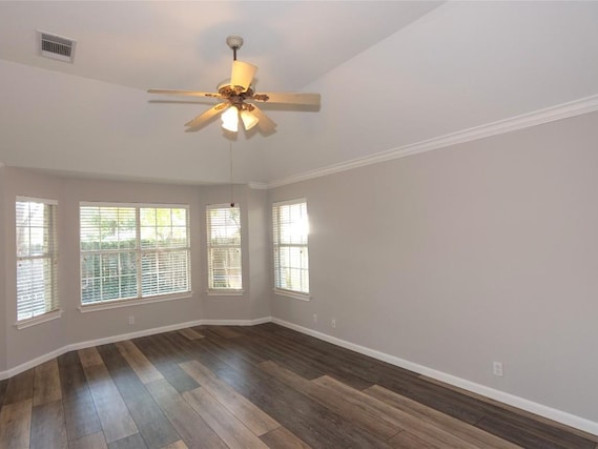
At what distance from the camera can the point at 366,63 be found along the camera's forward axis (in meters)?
3.21

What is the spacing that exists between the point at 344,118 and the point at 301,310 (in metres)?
3.18

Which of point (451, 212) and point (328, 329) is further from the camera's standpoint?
point (328, 329)

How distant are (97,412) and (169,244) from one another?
10.1ft

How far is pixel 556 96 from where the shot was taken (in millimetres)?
2810

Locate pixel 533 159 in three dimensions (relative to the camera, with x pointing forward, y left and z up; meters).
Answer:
(3.05, -2.07, 0.58)

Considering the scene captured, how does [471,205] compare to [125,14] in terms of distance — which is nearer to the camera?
[125,14]

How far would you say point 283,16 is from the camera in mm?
2536

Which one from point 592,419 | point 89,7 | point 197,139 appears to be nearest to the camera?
point 89,7

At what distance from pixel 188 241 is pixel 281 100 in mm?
4009

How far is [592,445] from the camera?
2611 millimetres

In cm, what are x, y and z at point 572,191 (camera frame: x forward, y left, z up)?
(285, -224, 27)

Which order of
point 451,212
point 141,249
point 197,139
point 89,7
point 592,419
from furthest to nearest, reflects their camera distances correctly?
point 141,249 → point 197,139 → point 451,212 → point 592,419 → point 89,7

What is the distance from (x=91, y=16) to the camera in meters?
2.42

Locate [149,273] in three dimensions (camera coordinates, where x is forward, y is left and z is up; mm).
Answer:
(5588, 2551, -843)

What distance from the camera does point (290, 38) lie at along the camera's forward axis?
2843 mm

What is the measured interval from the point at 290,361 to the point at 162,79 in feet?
12.0

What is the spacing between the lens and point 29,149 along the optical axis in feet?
12.5

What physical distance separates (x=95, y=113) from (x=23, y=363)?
10.7 ft

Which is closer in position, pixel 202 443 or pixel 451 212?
pixel 202 443

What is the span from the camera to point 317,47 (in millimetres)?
3001

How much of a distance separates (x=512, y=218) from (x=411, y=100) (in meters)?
1.47

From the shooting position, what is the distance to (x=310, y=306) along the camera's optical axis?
213 inches
